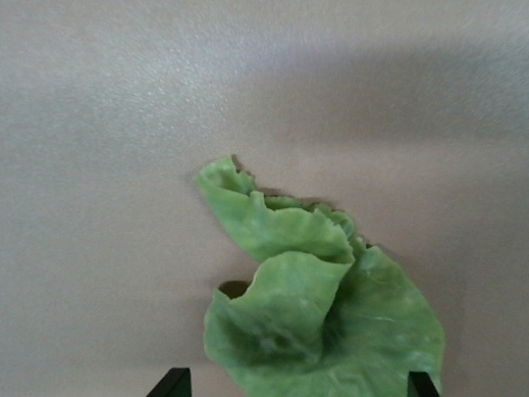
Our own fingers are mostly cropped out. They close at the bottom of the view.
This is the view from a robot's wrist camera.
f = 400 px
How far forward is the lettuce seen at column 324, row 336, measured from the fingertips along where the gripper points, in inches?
About 0.5in
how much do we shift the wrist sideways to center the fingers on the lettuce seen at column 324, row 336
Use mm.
Right 10mm
